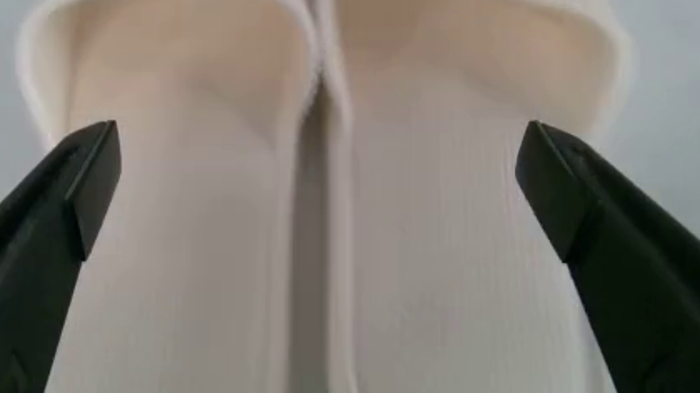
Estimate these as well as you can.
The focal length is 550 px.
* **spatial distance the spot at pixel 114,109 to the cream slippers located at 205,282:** 3.8in
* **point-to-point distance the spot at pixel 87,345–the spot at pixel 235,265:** 2.3in
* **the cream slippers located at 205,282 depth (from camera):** 7.7in
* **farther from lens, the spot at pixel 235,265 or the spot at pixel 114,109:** the spot at pixel 114,109
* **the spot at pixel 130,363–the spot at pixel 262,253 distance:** 2.3in
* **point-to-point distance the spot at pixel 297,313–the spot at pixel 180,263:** 1.9in
